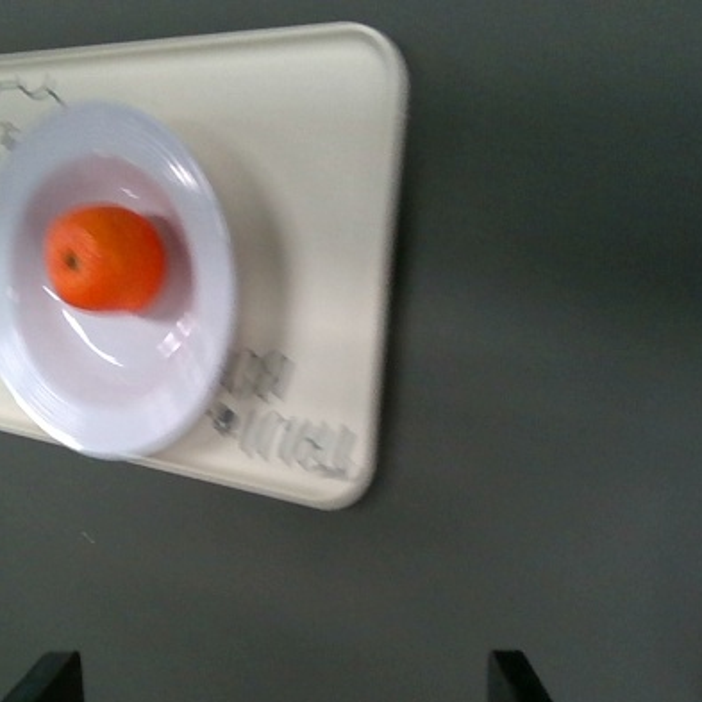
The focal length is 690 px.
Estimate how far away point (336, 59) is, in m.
0.375
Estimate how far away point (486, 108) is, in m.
0.345
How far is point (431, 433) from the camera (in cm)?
38.4
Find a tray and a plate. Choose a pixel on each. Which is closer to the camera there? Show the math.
Tray: at (340, 197), depth ≈ 38.7 cm
Plate: at (27, 365), depth ≈ 48.7 cm
Compare the depths: 38.7 < 48.7
Closer to the camera: tray
